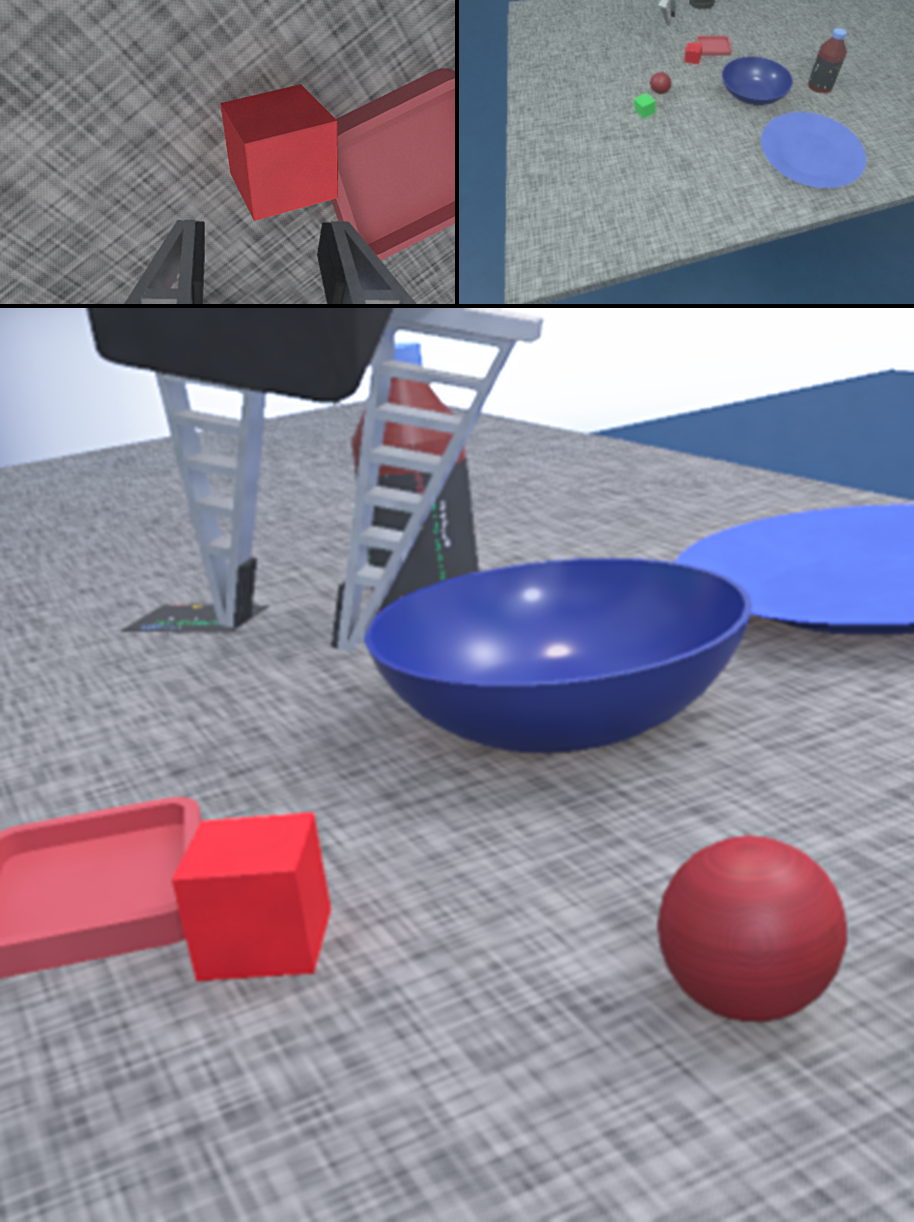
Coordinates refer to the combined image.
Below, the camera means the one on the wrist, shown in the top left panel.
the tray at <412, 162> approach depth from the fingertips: 16.0 cm.
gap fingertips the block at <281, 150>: 11.0 cm.
